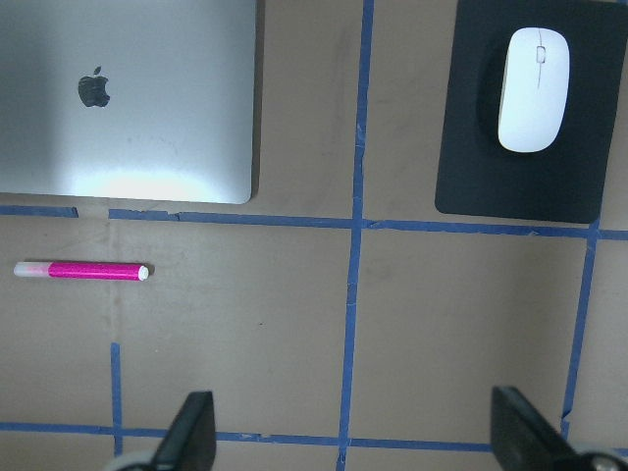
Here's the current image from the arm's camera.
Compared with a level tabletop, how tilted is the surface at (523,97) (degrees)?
3
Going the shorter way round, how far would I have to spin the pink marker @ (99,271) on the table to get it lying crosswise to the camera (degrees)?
0
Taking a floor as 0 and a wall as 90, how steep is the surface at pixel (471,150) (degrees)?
1
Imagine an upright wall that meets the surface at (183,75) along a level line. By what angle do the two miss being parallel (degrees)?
90
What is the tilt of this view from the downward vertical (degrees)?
9
